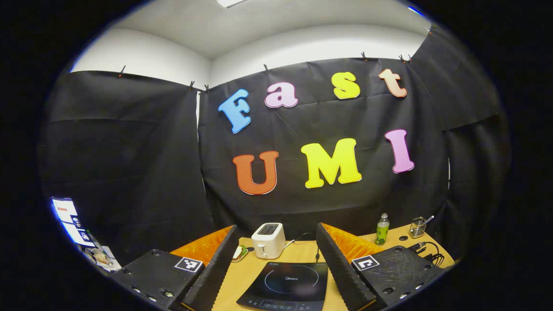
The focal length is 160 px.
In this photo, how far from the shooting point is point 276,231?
27.08 inches

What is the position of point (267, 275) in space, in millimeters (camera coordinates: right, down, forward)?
(-41, 533, 432)

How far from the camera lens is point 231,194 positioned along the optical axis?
1017 mm

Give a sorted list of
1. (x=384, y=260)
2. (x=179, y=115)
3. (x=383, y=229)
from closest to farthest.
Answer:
(x=384, y=260), (x=383, y=229), (x=179, y=115)

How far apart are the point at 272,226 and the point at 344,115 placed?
0.86 m

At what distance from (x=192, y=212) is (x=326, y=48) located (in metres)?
1.88

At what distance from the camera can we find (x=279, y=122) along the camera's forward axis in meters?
0.99

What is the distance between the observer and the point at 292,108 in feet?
3.18

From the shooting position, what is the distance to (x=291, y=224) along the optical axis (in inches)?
34.79

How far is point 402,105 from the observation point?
0.75 metres

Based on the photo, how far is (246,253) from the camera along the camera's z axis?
0.68 meters

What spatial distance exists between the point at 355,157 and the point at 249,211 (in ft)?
2.57

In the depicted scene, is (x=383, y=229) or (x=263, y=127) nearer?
(x=383, y=229)

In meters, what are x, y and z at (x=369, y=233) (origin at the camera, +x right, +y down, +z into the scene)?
(0.597, 0.562, 0.743)

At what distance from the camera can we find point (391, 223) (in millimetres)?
709

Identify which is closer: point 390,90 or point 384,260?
point 384,260

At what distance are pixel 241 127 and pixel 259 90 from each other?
1.139 ft

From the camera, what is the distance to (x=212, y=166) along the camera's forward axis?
1.09 meters

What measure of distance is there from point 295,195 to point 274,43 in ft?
6.23

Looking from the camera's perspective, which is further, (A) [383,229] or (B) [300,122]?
(B) [300,122]

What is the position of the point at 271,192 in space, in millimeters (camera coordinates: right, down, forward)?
(-31, 263, 951)

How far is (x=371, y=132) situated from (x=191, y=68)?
2.12 metres

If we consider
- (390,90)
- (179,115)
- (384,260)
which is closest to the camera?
(384,260)
